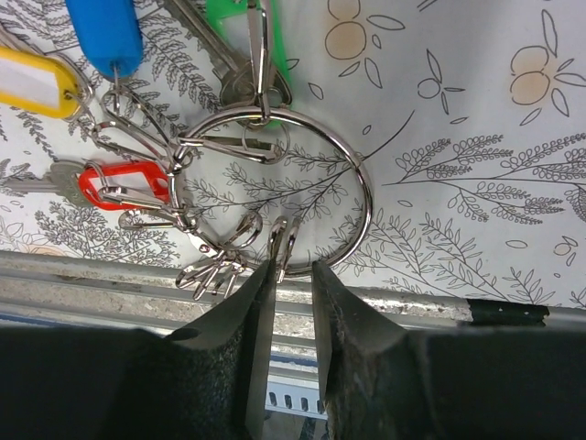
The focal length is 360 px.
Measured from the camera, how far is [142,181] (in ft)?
0.525

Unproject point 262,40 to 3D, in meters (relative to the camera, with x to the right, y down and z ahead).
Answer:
(-0.011, -0.058, 0.113)

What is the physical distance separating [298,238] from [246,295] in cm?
6.1

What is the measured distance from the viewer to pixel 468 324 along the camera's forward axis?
17.0 centimetres

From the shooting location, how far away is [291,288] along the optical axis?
0.183m

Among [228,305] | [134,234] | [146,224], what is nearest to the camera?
[228,305]

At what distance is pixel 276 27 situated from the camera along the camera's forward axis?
0.113 metres

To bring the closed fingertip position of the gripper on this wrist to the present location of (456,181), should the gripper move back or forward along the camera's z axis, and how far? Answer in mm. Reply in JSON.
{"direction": "back", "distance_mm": 18}

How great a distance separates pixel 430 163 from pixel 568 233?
0.060m

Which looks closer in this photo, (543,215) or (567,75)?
(567,75)

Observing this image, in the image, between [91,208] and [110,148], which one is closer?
[110,148]

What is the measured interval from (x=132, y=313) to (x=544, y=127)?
0.233 m

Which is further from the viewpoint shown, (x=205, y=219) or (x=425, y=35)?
(x=205, y=219)

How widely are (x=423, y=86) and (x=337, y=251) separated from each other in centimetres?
7.7

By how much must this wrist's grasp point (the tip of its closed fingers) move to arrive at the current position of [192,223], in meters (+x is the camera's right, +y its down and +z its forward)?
(-0.047, -0.019, 0.016)

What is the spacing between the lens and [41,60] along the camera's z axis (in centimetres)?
13.2

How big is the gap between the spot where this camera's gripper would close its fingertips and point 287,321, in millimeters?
61

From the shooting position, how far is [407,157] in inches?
5.09

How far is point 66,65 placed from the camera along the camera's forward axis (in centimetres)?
13.5

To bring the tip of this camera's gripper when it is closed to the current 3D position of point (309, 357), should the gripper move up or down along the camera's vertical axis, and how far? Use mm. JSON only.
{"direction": "down", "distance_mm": 62}

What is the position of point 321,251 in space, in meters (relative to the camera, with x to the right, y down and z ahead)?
(0.012, 0.012, 0.164)

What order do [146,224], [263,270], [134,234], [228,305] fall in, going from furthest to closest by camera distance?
[134,234]
[146,224]
[263,270]
[228,305]

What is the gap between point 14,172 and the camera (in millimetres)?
174

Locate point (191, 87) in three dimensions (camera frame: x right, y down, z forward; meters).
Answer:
(-0.038, -0.050, 0.130)

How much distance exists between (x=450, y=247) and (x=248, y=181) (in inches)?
3.47

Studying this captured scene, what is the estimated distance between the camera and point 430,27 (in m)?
0.104
